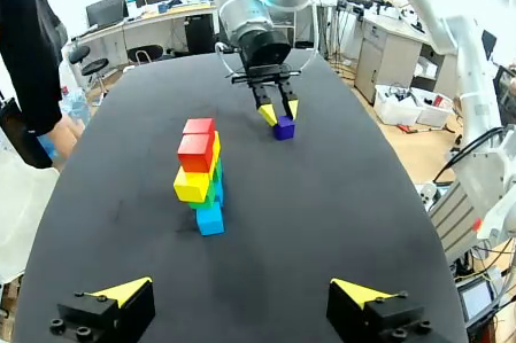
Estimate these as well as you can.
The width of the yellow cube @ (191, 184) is 3.8 centimeters.
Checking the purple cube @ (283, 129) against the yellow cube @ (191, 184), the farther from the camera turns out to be the purple cube.
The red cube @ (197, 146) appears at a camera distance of 24.9 centimeters.
